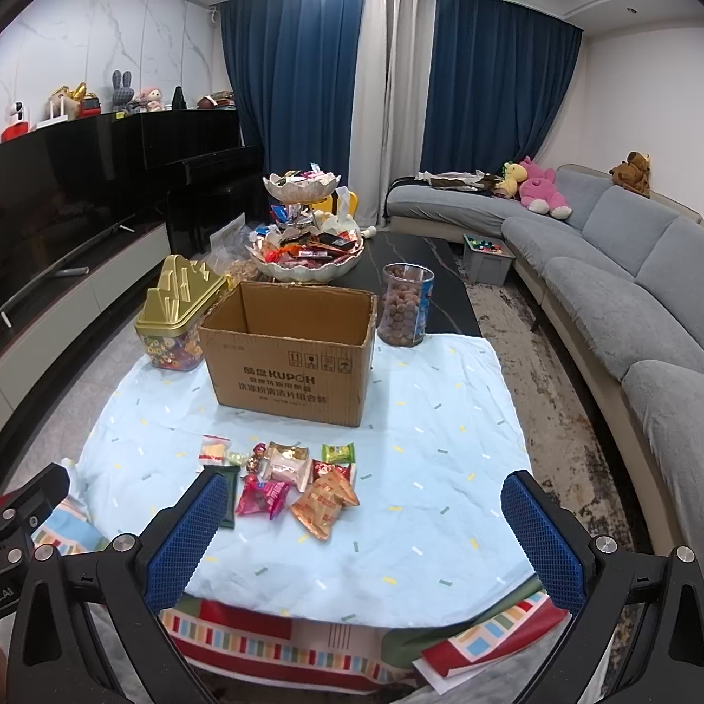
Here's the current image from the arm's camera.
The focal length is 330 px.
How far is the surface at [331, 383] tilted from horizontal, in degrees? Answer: 90°
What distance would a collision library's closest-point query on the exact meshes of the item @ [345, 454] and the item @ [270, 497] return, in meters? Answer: 0.067 metres
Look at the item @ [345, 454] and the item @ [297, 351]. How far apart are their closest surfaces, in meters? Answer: 0.034 metres
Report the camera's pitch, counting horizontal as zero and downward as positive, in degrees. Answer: 37°
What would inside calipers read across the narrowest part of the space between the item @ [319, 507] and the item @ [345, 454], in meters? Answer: 0.037 metres
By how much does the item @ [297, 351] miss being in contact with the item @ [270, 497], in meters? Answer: 0.113 metres
